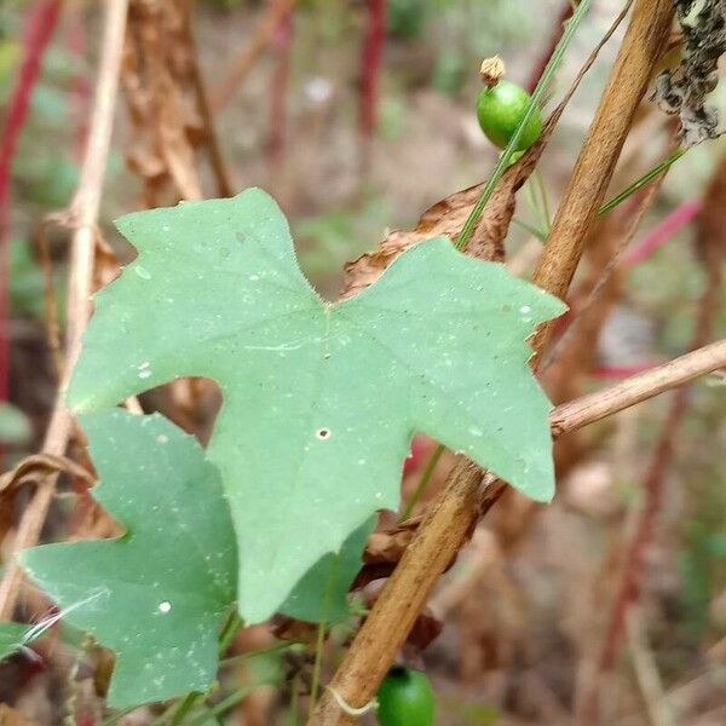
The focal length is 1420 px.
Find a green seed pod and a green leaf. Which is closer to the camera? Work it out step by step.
Green seed pod: pixel (507, 115), depth ≈ 18.1 cm
Green leaf: pixel (320, 374), depth ≈ 15.9 cm
Compare the depths: 15.9 < 18.1
Closer to the camera: green leaf
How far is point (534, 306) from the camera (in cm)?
16.3
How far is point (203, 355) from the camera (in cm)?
15.9
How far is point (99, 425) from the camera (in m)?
0.18
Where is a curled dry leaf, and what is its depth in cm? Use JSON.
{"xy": [453, 223], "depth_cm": 18.7}
